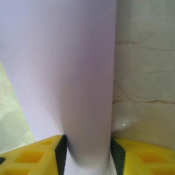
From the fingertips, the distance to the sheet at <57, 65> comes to 5.3 cm.
